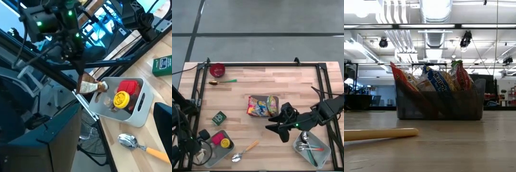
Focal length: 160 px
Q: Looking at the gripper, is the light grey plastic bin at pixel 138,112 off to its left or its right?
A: right
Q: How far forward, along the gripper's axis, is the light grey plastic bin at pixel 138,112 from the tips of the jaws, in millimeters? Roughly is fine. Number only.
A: 288
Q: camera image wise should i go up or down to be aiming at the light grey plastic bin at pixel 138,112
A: down
